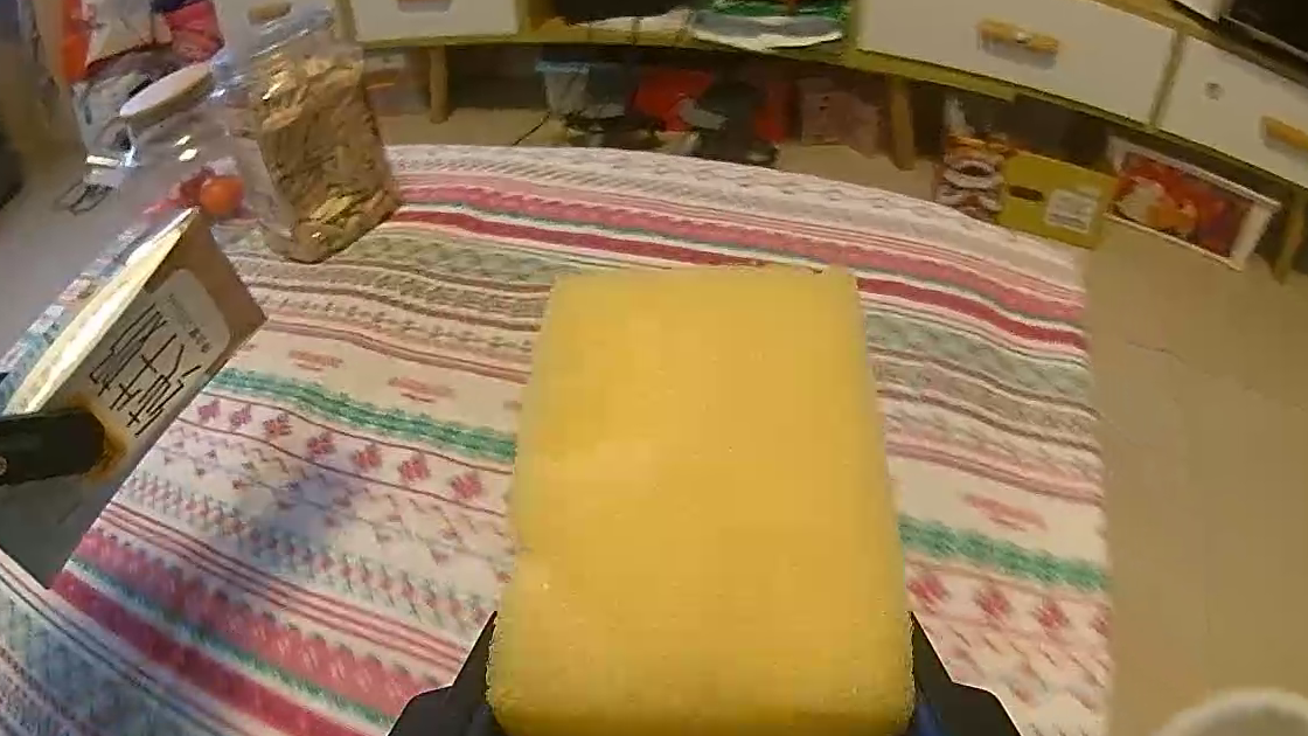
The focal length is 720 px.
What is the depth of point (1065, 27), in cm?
80.4
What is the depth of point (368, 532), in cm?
28.1
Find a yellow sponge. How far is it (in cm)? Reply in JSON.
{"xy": [709, 588], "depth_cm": 9.8}
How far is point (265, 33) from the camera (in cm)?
32.7
